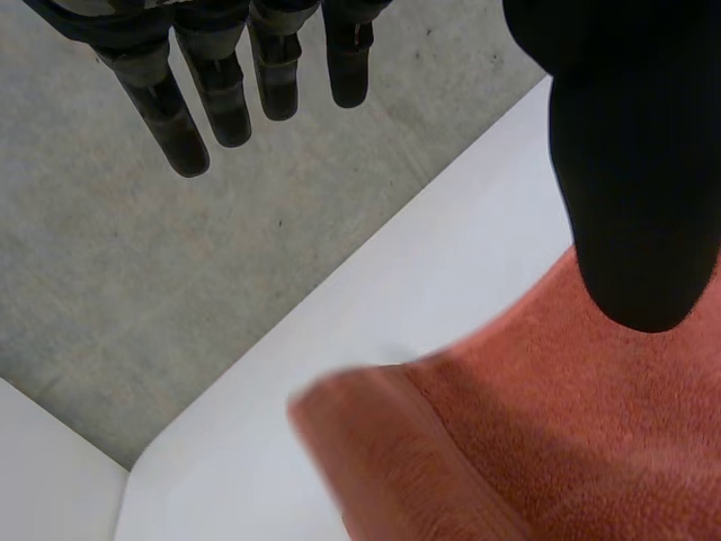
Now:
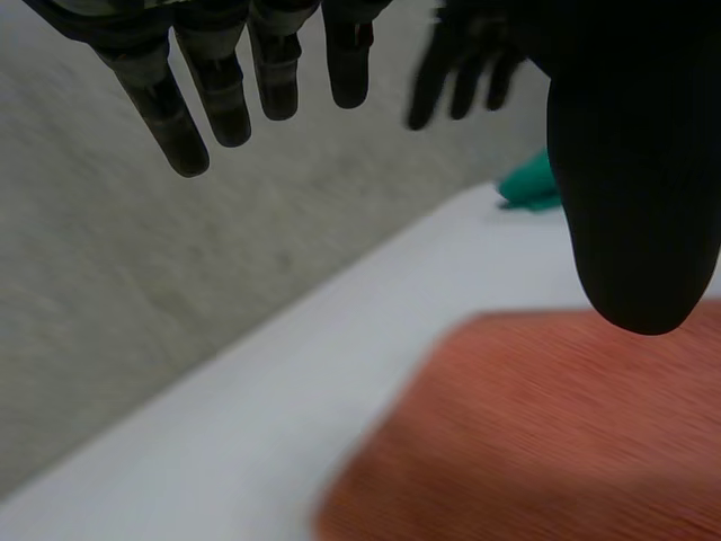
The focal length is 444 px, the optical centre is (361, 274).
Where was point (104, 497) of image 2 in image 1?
[431, 249]
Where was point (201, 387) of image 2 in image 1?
[457, 178]
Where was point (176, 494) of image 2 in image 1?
[527, 215]
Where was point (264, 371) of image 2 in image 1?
[535, 140]
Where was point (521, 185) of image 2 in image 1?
out of view
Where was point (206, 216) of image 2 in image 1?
[423, 19]
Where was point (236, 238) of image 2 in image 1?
[451, 40]
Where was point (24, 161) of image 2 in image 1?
out of view
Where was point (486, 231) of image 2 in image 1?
out of view
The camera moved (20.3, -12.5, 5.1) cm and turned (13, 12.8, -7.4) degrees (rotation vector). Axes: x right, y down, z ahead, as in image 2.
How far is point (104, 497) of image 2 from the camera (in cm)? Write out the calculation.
Same point in image 1: (431, 249)
Lens distortion: small
Without the rotation = (431, 249) rotated by (-13, -12.8, 7.4) degrees = (327, 353)
Disparity in x = 327 - 104 = 223 px
Pixels from centre = 327 - 361 = -34 px
Depth = (focal length * move right - pixels from centre * move ahead) / disparity = (444 * 20.3 - (-34) * 5.1) / 223 = (9013.2 - (-173.4)) / 223 = 9186.6 / 223 = 41.2 cm
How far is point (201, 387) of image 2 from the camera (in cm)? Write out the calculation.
Same point in image 1: (457, 178)
Lens distortion: small
Without the rotation = (457, 178) rotated by (-13, -12.8, 7.4) degrees = (360, 288)
Disparity in x = 360 - 201 = 159 px
Pixels from centre = 360 - 361 = -1 px
Depth = (focal length * move right - pixels from centre * move ahead) / disparity = (444 * 20.3 - (-1) * 5.1) / 159 = (9013.2 - (-5.1)) / 159 = 9018.3 / 159 = 56.7 cm
